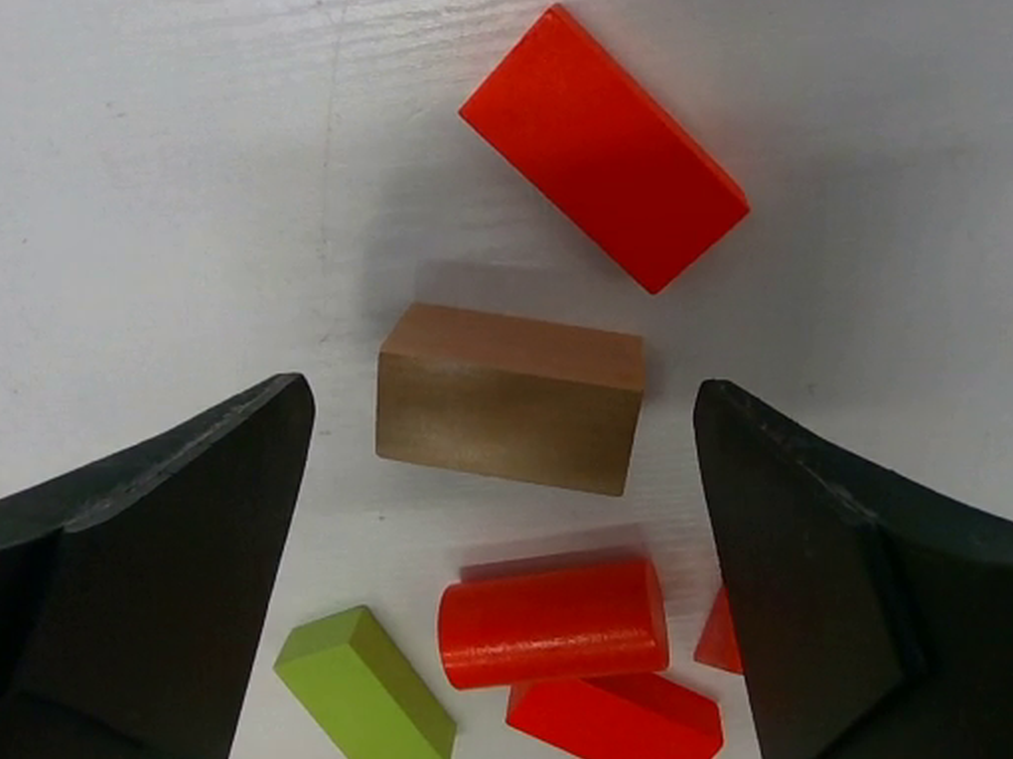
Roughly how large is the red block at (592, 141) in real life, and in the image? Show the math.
Real span ≈ 4.9 cm
Edge pixels: (507, 56), (702, 251)
Span in pixels = √((702 − 507)² + (251 − 56)²) = 276 px
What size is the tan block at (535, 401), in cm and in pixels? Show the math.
Real span ≈ 4.9 cm
Edge pixels: (378, 377), (637, 417)
Span in pixels = √((637 − 378)² + (417 − 377)²) = 262 px
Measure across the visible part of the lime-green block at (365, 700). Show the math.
Real span ≈ 2.8 cm
Edge pixels: (326, 731), (410, 667)
Span in pixels = √((410 − 326)² + (731 − 667)²) = 106 px
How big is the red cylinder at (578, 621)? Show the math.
Real span ≈ 5.1 cm
Edge pixels: (440, 635), (661, 613)
Span in pixels = √((661 − 440)² + (635 − 613)²) = 222 px
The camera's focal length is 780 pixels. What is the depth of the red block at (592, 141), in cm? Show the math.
Depth = focal length × real span / span in pixels = 780 × 4.9 / 276 = 13.8 cm
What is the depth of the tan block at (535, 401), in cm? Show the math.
Depth = focal length × real span / span in pixels = 780 × 4.9 / 262 = 14.6 cm
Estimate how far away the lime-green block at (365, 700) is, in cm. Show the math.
Depth = focal length × real span / span in pixels = 780 × 2.8 / 106 = 20.6 cm
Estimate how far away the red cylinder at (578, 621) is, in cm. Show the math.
Depth = focal length × real span / span in pixels = 780 × 5.1 / 222 = 17.9 cm
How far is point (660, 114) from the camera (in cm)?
13.4
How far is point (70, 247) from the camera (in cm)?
16.9
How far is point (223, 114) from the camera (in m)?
0.153
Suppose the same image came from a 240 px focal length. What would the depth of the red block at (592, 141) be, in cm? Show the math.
Depth = focal length × real span / span in pixels = 240 × 4.9 / 276 = 4.3 cm
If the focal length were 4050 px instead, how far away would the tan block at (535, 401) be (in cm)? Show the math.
Depth = focal length × real span / span in pixels = 4050 × 4.9 / 262 = 75.7 cm
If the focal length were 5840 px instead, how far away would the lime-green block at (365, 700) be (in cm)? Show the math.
Depth = focal length × real span / span in pixels = 5840 × 2.8 / 106 = 154.3 cm
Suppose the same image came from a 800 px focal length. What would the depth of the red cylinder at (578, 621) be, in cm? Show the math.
Depth = focal length × real span / span in pixels = 800 × 5.1 / 222 = 18.4 cm
